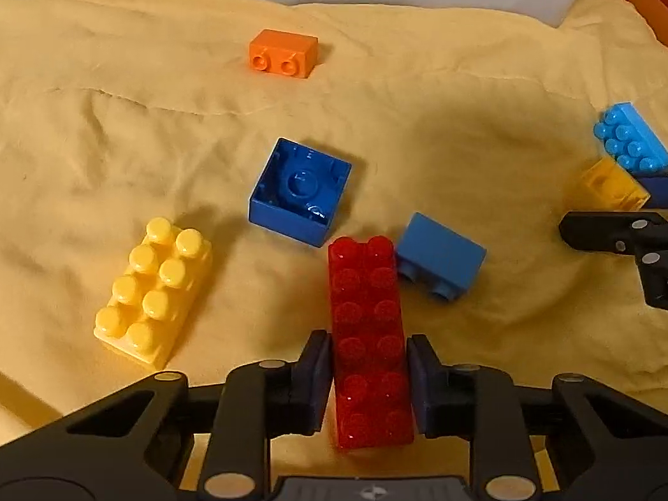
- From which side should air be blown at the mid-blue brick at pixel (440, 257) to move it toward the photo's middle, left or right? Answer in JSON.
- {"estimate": "right"}
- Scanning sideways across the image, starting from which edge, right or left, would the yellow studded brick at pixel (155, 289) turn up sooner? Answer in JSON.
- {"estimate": "left"}
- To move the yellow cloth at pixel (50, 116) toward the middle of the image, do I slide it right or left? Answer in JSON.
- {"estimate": "right"}
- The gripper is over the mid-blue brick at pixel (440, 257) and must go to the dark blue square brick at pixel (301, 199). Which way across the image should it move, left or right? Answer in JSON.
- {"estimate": "left"}
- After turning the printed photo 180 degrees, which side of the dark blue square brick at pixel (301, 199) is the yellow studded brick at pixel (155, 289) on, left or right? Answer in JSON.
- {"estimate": "right"}
